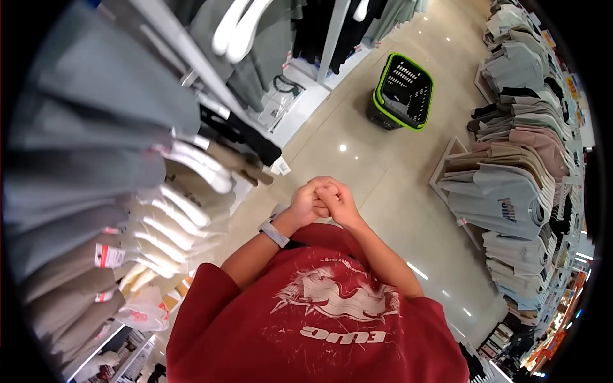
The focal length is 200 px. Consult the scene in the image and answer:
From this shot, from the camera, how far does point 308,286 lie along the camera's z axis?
284mm

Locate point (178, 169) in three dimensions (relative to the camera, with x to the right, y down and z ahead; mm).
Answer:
(-579, -117, 760)

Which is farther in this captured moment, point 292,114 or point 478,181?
point 292,114

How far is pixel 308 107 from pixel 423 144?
1092 millimetres

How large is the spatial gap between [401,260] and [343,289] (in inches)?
6.58

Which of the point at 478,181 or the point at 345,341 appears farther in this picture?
the point at 478,181

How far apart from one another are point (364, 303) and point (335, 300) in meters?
0.057

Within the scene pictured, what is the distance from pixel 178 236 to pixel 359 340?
641 mm

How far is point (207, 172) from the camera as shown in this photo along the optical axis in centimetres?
55.2

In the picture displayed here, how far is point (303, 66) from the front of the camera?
49.59 inches

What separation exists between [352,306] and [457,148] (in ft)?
6.393

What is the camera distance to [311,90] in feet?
4.279

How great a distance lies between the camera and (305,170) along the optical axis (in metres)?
1.408

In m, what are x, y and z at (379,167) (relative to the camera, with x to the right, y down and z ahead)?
(0.578, -0.210, 1.415)

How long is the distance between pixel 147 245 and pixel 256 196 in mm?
918

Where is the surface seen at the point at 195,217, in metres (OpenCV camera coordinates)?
(-0.362, 0.073, 0.575)

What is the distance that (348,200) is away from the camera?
38.7 centimetres

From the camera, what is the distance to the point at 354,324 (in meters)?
0.223

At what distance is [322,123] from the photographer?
4.529 ft

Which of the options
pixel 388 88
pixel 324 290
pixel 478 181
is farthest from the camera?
pixel 388 88

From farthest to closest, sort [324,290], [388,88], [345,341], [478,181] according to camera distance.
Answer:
[388,88] > [478,181] > [324,290] > [345,341]

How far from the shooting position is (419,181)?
4.813ft
